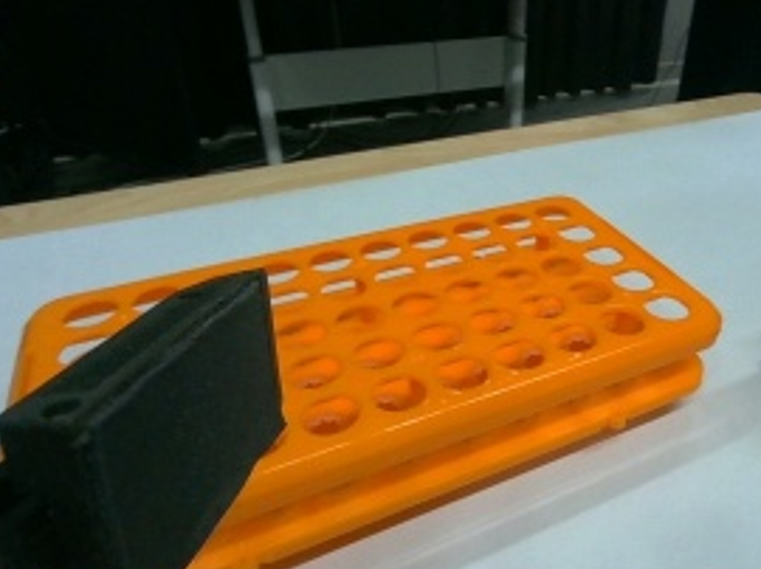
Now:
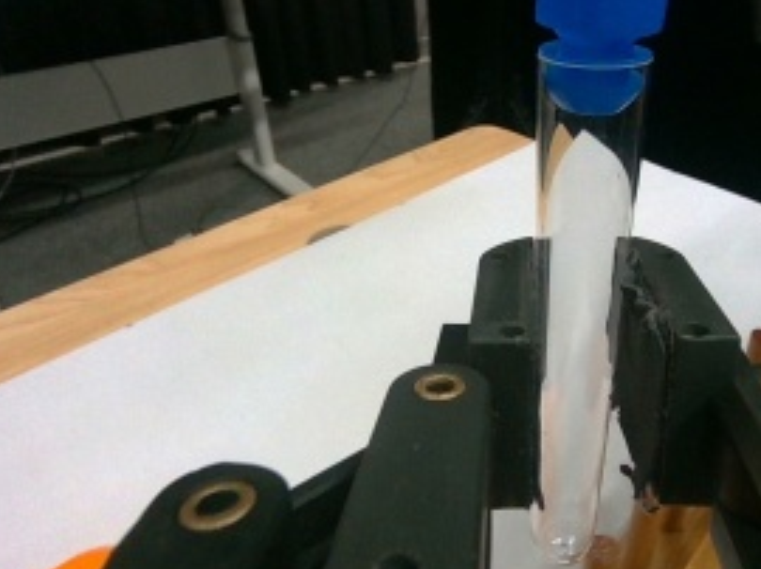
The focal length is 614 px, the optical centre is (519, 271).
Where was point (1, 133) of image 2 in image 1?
[333, 91]
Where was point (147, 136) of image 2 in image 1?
[420, 117]
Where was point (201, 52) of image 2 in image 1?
[482, 47]
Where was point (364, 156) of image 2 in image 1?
hidden
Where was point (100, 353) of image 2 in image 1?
[495, 160]
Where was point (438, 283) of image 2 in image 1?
[728, 166]
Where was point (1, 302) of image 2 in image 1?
hidden
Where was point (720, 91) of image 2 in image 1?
out of view
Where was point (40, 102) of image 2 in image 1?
[364, 71]
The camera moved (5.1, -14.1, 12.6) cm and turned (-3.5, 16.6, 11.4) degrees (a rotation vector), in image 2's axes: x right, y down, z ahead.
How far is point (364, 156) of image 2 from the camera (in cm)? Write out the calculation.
Same point in image 1: hidden, so can't triangulate
Estimated depth ~ 194.6 cm
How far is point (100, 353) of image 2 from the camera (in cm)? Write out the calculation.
Same point in image 1: (495, 160)
Lens distortion: small
Corrected for the turn = (495, 160) rotated by (3.5, -16.6, -11.4) degrees = (281, 139)
Parallax in y = 139 - 353 = -214 px
Pixels from centre = 139 - 271 = -132 px
Depth = (focal length * move down - pixels from centre * move ahead) / parallax = (614 * (-14.1) - (-132) * 12.6) / (-214) = (-8657.4 - (-1663.2)) / (-214) = -6994.2 / (-214) = 32.7 cm
